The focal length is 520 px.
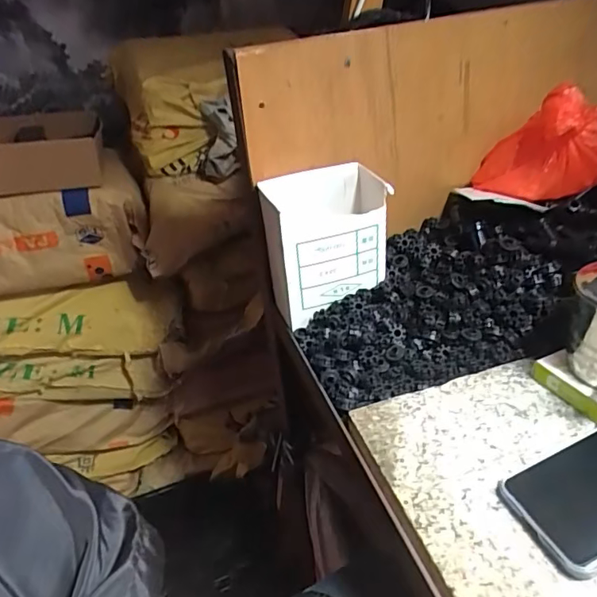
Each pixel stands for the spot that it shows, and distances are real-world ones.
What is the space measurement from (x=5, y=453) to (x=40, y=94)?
1277mm

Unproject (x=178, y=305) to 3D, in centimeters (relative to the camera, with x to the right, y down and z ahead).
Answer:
(-24.7, 1.4, 105.9)

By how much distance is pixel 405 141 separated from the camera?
0.570 m

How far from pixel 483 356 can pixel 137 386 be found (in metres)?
0.845

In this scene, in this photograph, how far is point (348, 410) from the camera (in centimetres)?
44.9

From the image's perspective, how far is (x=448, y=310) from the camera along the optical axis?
530 millimetres

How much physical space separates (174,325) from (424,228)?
23.64 inches

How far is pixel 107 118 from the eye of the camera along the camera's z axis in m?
1.315

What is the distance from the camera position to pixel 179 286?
106.6 centimetres

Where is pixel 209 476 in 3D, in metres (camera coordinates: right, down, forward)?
(-0.219, 0.441, 1.278)

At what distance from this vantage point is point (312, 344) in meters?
0.533

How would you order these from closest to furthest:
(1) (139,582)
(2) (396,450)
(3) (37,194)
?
(1) (139,582), (2) (396,450), (3) (37,194)

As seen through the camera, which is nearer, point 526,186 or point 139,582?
point 139,582

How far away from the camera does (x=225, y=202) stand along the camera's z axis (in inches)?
38.84

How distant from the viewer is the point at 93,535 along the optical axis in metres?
0.263

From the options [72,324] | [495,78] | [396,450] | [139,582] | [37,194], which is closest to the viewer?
[139,582]

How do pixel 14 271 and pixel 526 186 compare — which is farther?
pixel 14 271

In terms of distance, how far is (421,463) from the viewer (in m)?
0.387

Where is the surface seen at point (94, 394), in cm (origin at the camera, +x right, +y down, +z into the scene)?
(-44.5, 21.1, 112.8)

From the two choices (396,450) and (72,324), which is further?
(72,324)

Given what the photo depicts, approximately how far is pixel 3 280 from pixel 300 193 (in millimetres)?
663

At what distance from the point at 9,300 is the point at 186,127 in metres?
0.480

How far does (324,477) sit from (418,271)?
403 mm
